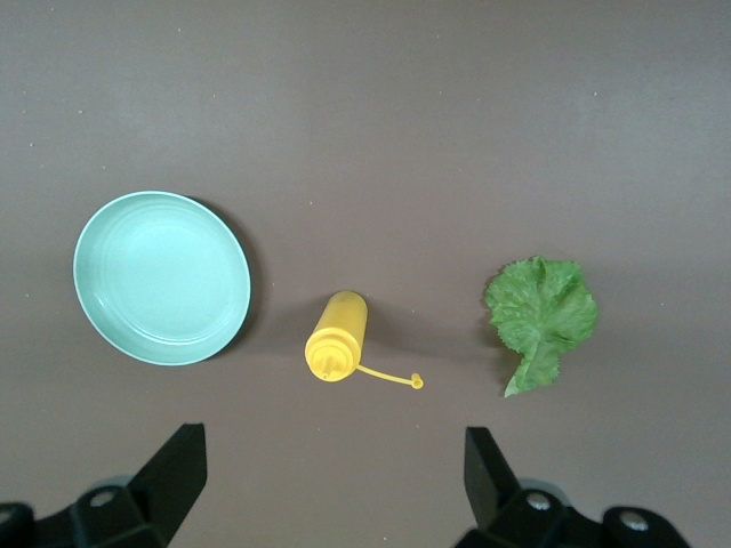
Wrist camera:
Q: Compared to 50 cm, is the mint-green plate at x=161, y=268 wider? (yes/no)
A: No.
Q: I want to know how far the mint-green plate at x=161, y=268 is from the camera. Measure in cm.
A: About 50.3 cm.
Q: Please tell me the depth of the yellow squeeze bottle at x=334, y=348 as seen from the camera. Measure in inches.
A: About 14.3 in.
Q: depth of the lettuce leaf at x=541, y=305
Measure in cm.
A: About 48.9 cm.
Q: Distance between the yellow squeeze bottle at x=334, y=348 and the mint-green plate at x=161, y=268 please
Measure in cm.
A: About 26.0 cm.
